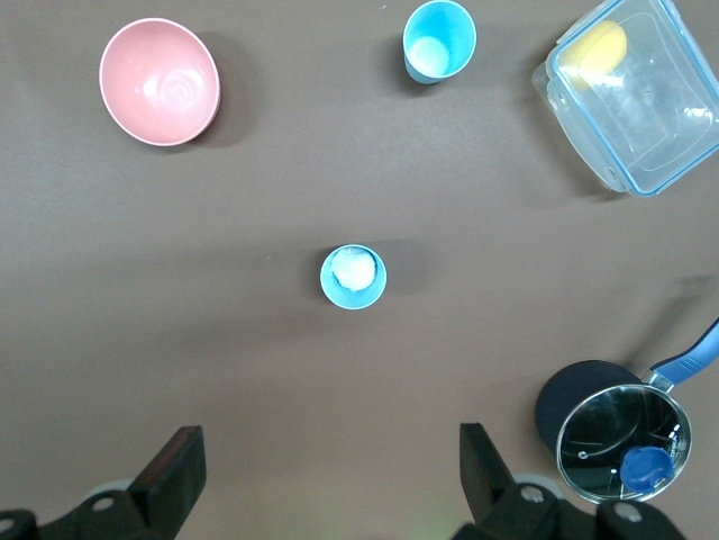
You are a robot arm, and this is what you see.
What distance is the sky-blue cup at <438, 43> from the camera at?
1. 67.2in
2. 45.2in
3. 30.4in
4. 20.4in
4

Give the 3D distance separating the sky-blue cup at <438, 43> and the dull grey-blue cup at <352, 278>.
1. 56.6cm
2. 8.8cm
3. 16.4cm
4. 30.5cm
4

